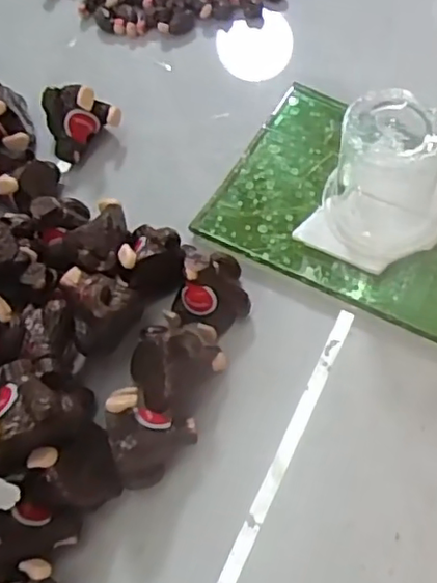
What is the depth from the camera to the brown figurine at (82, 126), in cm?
21.5
